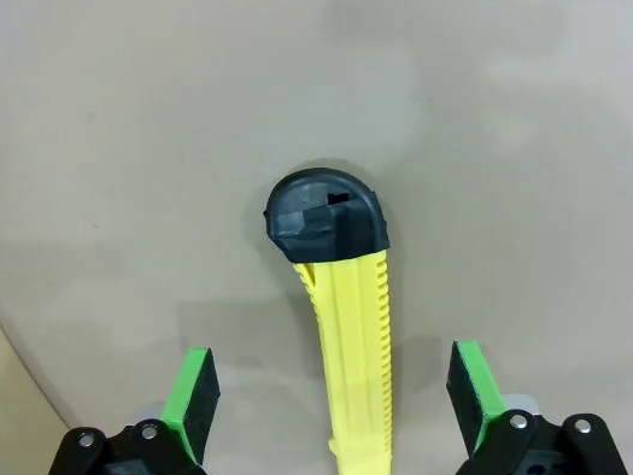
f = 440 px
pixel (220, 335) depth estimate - 166 mm
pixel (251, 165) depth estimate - 145 mm
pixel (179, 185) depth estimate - 150 mm
